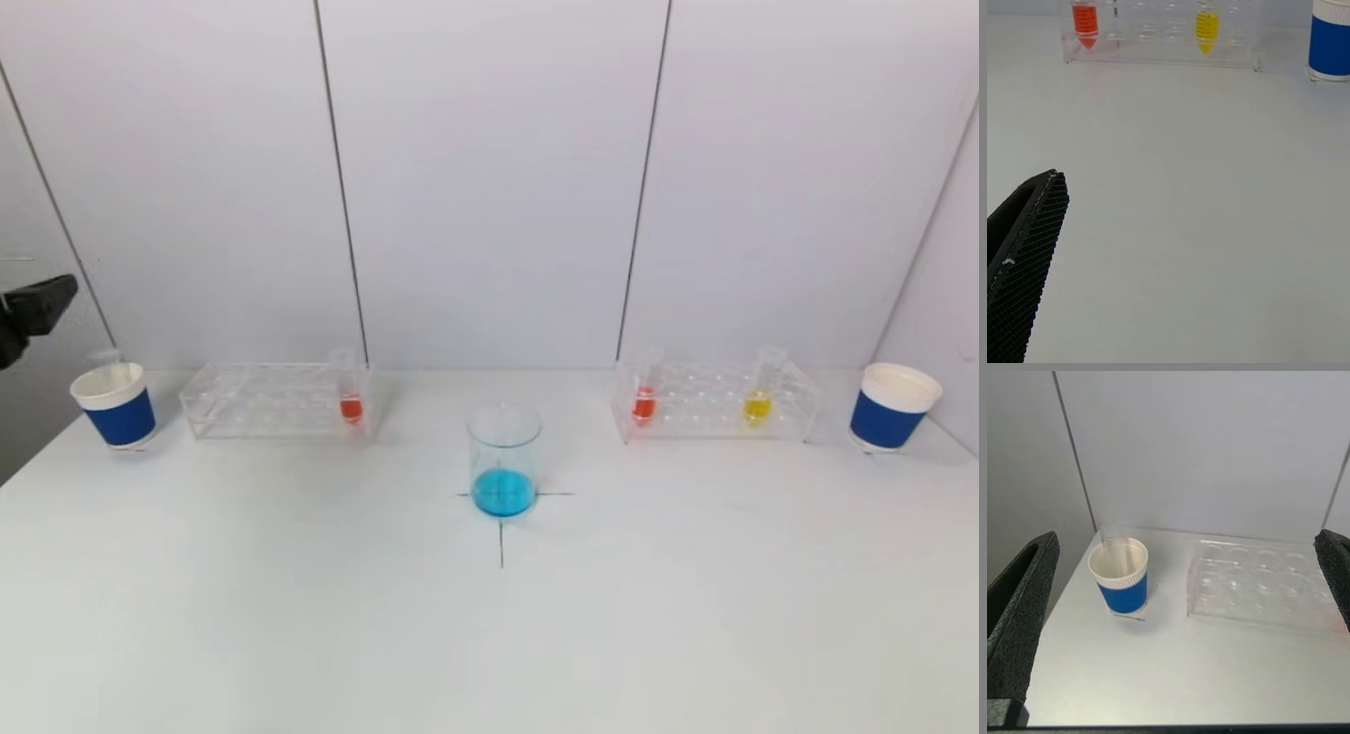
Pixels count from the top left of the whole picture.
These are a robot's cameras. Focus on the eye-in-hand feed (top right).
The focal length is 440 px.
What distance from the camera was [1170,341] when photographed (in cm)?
23.7

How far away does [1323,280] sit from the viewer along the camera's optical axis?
0.269 m

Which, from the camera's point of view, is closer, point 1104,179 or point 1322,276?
point 1322,276

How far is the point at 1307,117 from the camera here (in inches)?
17.28

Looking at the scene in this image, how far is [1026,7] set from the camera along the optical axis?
694 millimetres

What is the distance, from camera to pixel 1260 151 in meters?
0.390

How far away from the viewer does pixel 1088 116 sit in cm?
43.9

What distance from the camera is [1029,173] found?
362mm

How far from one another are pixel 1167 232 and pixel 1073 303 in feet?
0.267

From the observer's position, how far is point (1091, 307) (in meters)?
0.256

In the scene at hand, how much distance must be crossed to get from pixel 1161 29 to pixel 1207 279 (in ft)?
1.194

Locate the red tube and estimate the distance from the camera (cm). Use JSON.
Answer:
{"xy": [1084, 13], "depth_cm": 53.1}

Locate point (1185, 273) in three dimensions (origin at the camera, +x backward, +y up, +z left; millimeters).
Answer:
(-276, -58, -11)

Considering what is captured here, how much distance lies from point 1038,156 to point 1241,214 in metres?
0.181

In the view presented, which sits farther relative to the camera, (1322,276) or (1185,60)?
(1185,60)

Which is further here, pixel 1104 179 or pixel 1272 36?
pixel 1272 36

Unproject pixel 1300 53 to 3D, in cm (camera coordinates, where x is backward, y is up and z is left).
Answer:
(-58.3, 17.0, -17.7)

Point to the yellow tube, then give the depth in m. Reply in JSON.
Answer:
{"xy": [1206, 17], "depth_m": 0.517}

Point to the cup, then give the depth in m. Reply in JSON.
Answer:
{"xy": [1342, 32], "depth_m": 0.470}

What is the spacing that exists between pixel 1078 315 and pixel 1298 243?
151 mm
